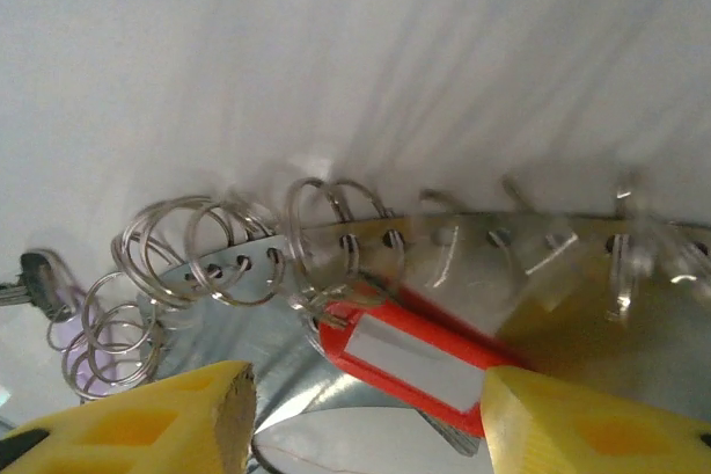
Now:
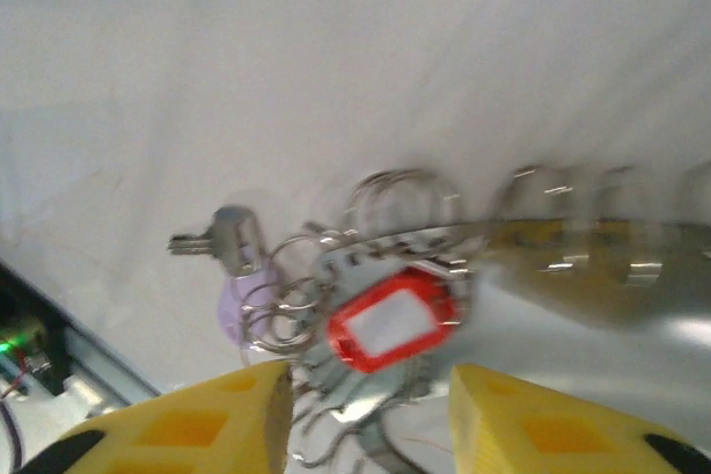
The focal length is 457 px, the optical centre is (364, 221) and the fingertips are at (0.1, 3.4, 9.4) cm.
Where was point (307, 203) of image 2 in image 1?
[103, 237]
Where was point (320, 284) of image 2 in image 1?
[147, 319]
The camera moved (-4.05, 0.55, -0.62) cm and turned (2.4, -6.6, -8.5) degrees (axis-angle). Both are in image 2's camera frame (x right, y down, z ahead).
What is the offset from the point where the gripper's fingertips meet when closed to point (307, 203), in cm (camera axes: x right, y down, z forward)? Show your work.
In image 1: (103, 237)
Lens distortion: small
With the camera's turn undone = (103, 237) rotated by (-2.4, 6.6, 8.5) degrees = (168, 222)
Parallax in x = 168 - 307 = -139 px
Pixels from centre = 168 - 364 = -196 px
Depth = (focal length × move right - pixels from centre × move ahead) / parallax = (457 × (-4.05) - (-196) × (-0.62)) / (-139) = (-1850.85 - 121.52) / (-139) = -1972.37 / (-139) = 14.2 cm
Right of the camera = (x - centre x) × depth / focal length = (307 - 364) × 14.2 / 457 = -1.8 cm
Down from the camera = (y - centre y) × depth / focal length = (203 - 221) × 14.2 / 457 = -0.6 cm
From the fingertips = (right, down, depth) - fingertips = (-1.8, -0.6, 14.2) - (0.1, 3.4, 9.4) = (-1.9, -4.0, 4.8) cm
Between the fingers? no
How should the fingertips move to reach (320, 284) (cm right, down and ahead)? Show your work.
In image 1: (147, 319)
Lens distortion: small
With the camera's turn undone = (147, 319) rotated by (-2.4, 6.6, 8.5) degrees = (194, 306)
Parallax in x = 194 - 320 = -126 px
Pixels from centre = 194 - 364 = -170 px
Depth = (focal length × move right - pixels from centre × move ahead) / parallax = (457 × (-4.05) - (-170) × (-0.62)) / (-126) = (-1850.85 - 105.4) / (-126) = -1956.25 / (-126) = 15.5 cm
Right of the camera = (x - centre x) × depth / focal length = (320 - 364) × 15.5 / 457 = -1.5 cm
Down from the camera = (y - centre y) × depth / focal length = (284 - 221) × 15.5 / 457 = 2.1 cm
From the fingertips = (right, down, depth) - fingertips = (-1.5, 2.1, 15.5) - (0.1, 3.4, 9.4) = (-1.6, -1.3, 6.1) cm
Between the fingers? no
